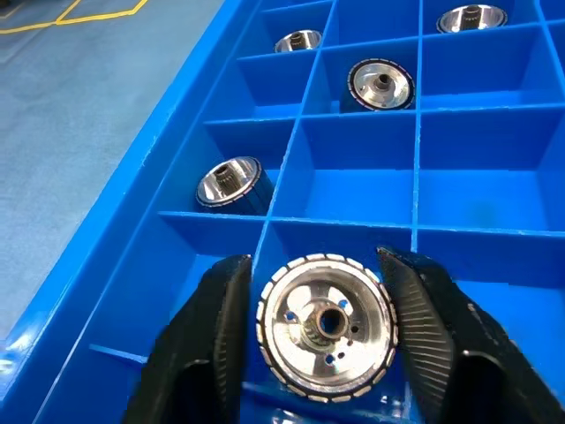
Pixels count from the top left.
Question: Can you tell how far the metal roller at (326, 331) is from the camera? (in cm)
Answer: The depth is 9.6 centimetres.

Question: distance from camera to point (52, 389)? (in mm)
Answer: It's roughly 103 millimetres from the lens.

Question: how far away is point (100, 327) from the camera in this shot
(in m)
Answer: Estimated at 0.118 metres.

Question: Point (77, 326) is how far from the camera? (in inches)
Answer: About 4.4 inches.

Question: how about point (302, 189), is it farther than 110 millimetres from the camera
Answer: yes

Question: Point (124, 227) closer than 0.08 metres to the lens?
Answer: no

